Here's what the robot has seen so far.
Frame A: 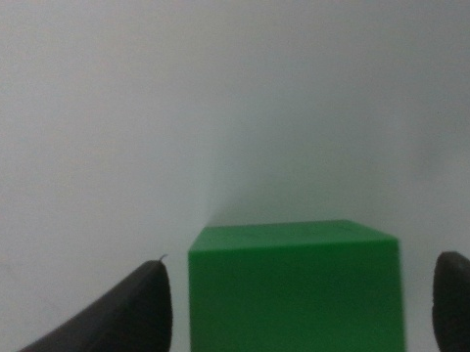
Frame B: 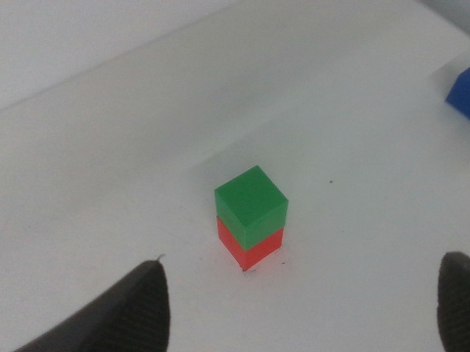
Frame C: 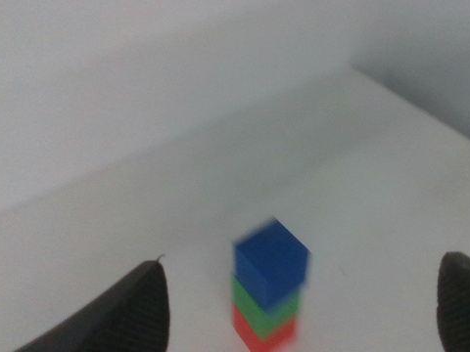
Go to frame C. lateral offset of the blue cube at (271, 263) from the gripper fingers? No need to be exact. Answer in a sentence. I need to move sideways to line up with the blue cube at (271, 263), and the move is 2 centimetres to the left.
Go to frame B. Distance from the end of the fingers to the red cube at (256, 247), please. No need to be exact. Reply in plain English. Straight-line range from the fingertips to the red cube at (256, 247): 33 centimetres.
